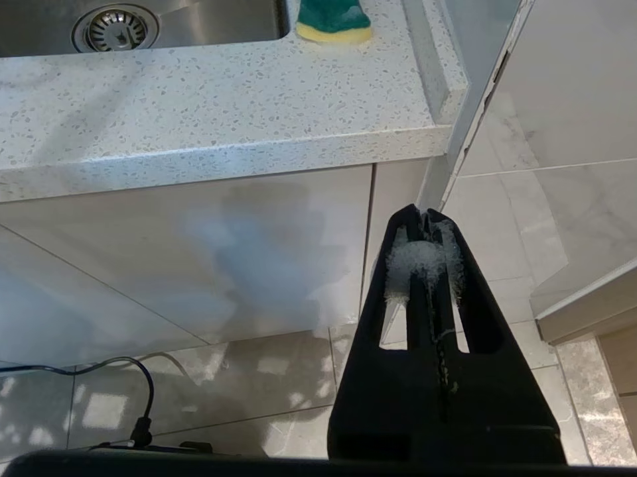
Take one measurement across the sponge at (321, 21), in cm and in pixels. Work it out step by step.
Actual size ≈ 5.4 cm
Edge pixels: (296, 21), (369, 21)
Apparent size = 369 − 296 = 73 px
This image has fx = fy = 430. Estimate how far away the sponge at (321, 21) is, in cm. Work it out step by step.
Depth = focal length × actual size ÷ apparent size = 430 × 5.4 ÷ 73 = 31.8 cm
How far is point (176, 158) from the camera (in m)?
0.287
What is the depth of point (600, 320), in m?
0.775
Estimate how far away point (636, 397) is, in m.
0.926
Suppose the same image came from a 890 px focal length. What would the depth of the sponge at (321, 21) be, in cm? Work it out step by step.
Depth = focal length × actual size ÷ apparent size = 890 × 5.4 ÷ 73 = 65.8 cm
